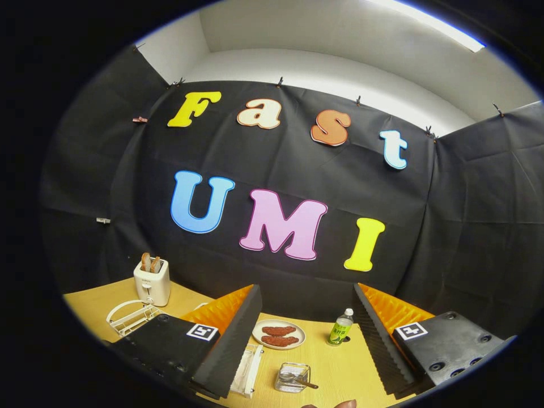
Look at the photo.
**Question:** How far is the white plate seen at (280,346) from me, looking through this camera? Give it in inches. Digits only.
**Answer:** 17.8

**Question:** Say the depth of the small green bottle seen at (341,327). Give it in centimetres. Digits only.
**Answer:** 45.1

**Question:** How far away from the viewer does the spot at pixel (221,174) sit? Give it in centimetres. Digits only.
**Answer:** 87.0

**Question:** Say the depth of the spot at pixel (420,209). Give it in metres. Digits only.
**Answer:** 0.792

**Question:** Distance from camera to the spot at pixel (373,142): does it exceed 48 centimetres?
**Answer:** yes

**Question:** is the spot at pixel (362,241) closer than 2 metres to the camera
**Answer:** yes

